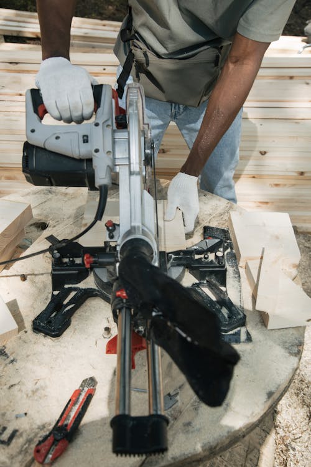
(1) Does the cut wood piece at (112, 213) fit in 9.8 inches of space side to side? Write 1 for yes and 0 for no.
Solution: 1
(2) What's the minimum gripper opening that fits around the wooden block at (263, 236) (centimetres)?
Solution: 13 centimetres.
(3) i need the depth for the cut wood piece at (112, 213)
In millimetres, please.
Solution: 1437 millimetres.
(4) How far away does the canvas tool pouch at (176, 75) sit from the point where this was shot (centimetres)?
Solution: 150 centimetres.
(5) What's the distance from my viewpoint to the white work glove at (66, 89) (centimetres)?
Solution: 115 centimetres.
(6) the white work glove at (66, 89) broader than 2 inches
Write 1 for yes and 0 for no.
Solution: 1
